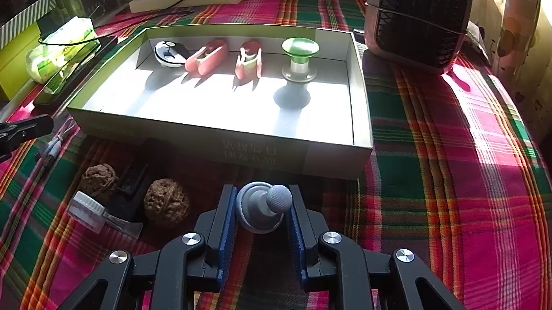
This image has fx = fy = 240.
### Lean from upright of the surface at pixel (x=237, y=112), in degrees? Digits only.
90

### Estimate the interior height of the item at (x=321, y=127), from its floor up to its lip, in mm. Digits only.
35

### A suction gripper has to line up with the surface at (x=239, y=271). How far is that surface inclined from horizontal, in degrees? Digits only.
0

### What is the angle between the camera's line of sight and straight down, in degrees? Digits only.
36

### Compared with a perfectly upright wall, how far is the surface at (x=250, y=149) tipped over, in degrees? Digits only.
1

